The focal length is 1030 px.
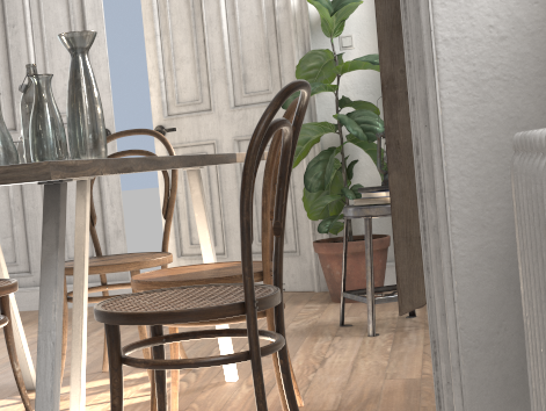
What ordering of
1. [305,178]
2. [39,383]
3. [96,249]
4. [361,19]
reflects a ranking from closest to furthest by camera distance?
[39,383], [96,249], [305,178], [361,19]

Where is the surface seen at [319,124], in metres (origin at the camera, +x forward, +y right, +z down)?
(5.35, 0.24, -0.41)

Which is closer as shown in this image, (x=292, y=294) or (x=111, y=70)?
(x=292, y=294)

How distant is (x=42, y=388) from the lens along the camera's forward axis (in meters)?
1.91

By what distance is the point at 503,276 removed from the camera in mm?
1636

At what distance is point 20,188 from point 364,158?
2.03 meters

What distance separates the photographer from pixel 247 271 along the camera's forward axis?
86.3 inches

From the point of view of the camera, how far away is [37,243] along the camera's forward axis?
6.00 metres

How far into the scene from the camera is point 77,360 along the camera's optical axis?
312cm

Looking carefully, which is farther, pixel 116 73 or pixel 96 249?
pixel 116 73

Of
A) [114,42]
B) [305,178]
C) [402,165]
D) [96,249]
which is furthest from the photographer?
[114,42]

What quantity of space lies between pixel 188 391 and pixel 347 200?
81.7 inches

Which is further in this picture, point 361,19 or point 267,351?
point 361,19

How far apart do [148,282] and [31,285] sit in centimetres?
341

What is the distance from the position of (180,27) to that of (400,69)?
4.03 metres

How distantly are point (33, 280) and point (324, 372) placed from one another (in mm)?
2902

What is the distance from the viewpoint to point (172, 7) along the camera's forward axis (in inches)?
242

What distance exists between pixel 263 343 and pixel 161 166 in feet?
7.16

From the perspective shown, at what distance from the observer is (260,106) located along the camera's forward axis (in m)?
5.84

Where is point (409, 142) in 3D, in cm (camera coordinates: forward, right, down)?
(225, 29, -14)

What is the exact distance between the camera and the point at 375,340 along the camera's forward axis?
4123mm

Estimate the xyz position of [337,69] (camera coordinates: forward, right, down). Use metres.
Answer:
(5.25, 0.32, -0.69)

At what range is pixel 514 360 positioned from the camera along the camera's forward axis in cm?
164
